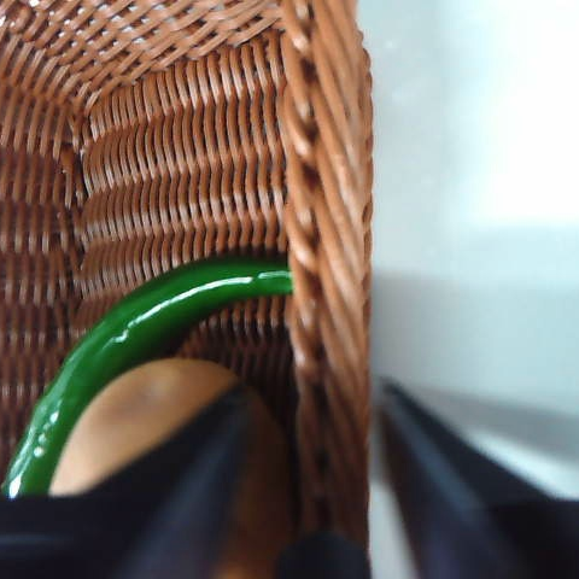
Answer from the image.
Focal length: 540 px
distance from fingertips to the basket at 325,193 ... 2.0 in.
